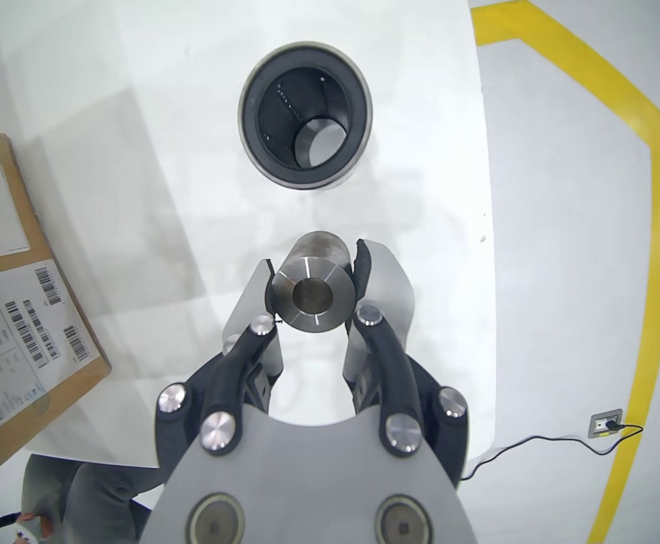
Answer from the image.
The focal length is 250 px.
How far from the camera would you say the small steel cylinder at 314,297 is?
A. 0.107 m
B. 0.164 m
A
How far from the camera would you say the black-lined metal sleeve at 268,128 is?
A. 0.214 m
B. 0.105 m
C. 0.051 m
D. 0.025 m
B
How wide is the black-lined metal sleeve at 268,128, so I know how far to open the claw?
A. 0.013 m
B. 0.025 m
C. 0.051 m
C
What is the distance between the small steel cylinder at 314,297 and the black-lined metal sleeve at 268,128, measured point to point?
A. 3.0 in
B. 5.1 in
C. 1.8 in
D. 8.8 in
A
